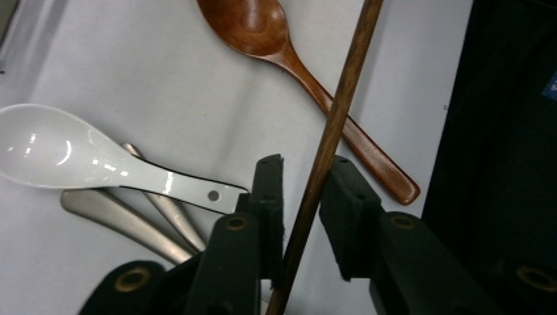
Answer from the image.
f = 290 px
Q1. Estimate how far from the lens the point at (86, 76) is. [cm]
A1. 16.6

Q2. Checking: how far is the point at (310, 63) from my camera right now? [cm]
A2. 17.6

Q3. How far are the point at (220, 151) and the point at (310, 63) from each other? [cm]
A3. 7.8

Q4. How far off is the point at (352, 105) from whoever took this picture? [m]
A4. 0.176

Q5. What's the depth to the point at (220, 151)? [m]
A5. 0.168

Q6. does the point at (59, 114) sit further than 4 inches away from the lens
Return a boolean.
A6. true

